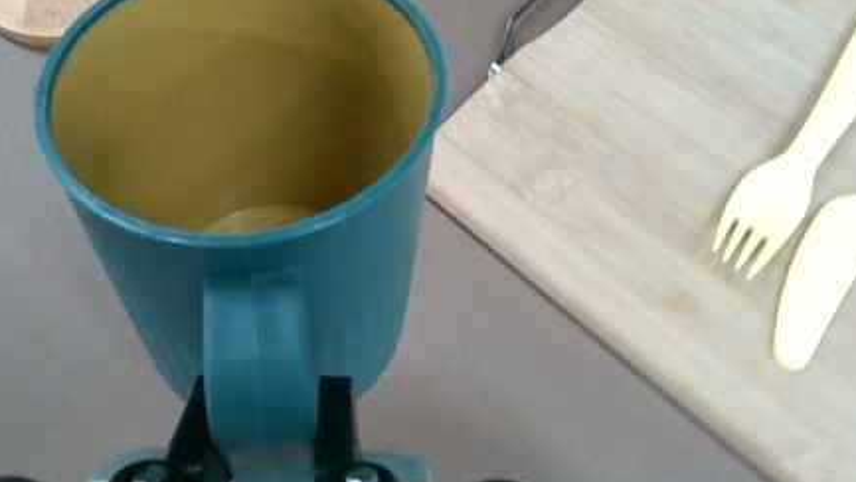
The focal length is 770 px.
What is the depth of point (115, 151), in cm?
18.6
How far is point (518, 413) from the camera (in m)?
0.301
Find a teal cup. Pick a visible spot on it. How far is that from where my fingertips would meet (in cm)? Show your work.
Where the fingertips would meet: at (272, 452), depth ≈ 16.4 cm
Teal cup: at (242, 109), depth ≈ 20.6 cm
Ahead = object depth - fingertip depth = 20.6 - 16.4 = 4.2 cm
Right of the fingertips ≈ -1.1 cm
Down from the fingertips ≈ -7.6 cm
Total distance = sqrt(ahead^2 + right^2 + down^2) = sqrt(4.2^2 + (-1.1)^2 + (-7.6)^2) = 8.8 cm
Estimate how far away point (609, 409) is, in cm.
29.8
